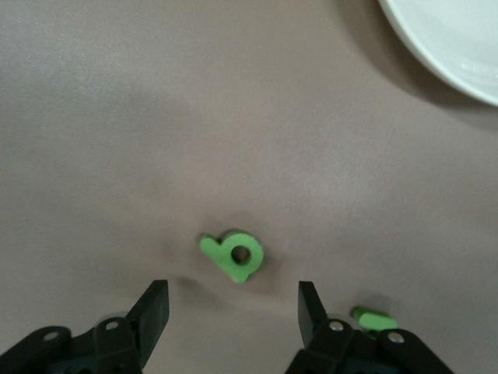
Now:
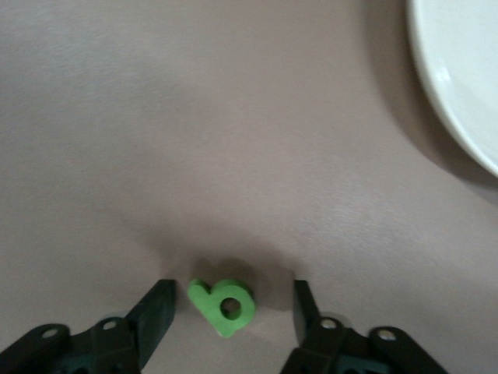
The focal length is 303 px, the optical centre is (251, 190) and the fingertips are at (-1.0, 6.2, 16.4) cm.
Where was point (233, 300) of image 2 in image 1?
[242, 247]
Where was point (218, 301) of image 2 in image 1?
[228, 250]
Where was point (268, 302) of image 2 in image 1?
[274, 251]
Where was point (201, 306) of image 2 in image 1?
[214, 257]
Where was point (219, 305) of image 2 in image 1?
[230, 254]
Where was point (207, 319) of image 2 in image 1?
[221, 267]
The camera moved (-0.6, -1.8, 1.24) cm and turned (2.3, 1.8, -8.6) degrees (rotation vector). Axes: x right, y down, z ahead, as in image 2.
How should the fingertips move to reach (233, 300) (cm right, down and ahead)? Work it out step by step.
Match in image 1: (242, 247)
Lens distortion: small
Corrected for the turn = (242, 247) rotated by (-2.3, -1.8, 8.6) degrees = (223, 257)
Shift in y = 257 - 300 = -43 px
Pixels from centre = 257 - 190 = 67 px
Depth = (focal length * move down - pixels from centre * move ahead) / shift = (303 * (-1.8) - 67 * 1.24) / (-43) = (-545.4 - 83.08) / (-43) = -628.48 / (-43) = 14.6 cm
Right of the camera = (x - centre x) * depth / focal length = (233 - 251) * 14.6 / 303 = -0.9 cm
Down from the camera = (y - centre y) * depth / focal length = (300 - 190) * 14.6 / 303 = 5.3 cm
Offset = (right, down, depth) - fingertips = (-0.9, 5.3, 14.6) - (-1.0, 6.2, 16.4) = (0.1, -0.9, -1.8) cm
Between the fingers? maybe
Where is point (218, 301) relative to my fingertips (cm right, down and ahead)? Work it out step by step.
Match in image 1: (228, 250)
Lens distortion: small
Corrected for the turn = (228, 250) rotated by (-2.3, -1.8, 8.6) degrees = (208, 258)
Shift in y = 258 - 301 = -43 px
Pixels from centre = 258 - 190 = 68 px
Depth = (focal length * move down - pixels from centre * move ahead) / shift = (303 * (-1.8) - 68 * 1.24) / (-43) = (-545.4 - 84.32) / (-43) = -629.72 / (-43) = 14.6 cm
Right of the camera = (x - centre x) * depth / focal length = (218 - 251) * 14.6 / 303 = -1.6 cm
Down from the camera = (y - centre y) * depth / focal length = (301 - 190) * 14.6 / 303 = 5.3 cm
Offset = (right, down, depth) - fingertips = (-1.6, 5.3, 14.6) - (-1.0, 6.2, 16.4) = (-0.6, -0.9, -1.8) cm
Between the fingers? yes
